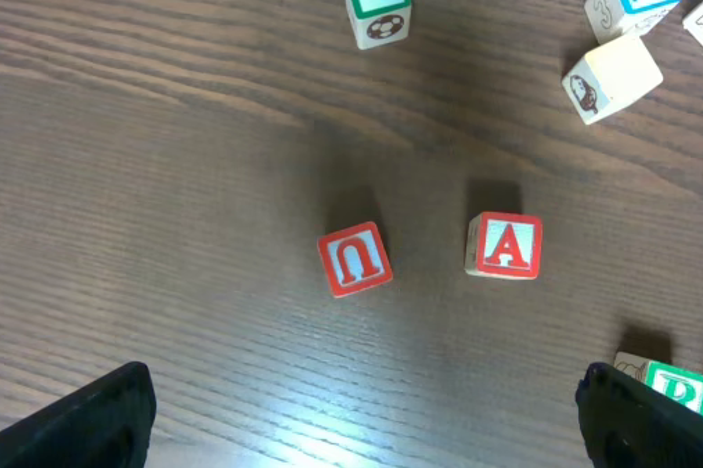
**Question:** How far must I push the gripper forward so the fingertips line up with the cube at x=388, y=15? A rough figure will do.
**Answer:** I'd say 19 centimeters.

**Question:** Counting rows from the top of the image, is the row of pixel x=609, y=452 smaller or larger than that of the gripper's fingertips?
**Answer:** The row number is larger for pixel x=609, y=452.

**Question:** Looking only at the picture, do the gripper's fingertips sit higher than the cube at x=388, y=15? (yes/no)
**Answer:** No.

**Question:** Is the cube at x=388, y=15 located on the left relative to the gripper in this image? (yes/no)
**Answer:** no

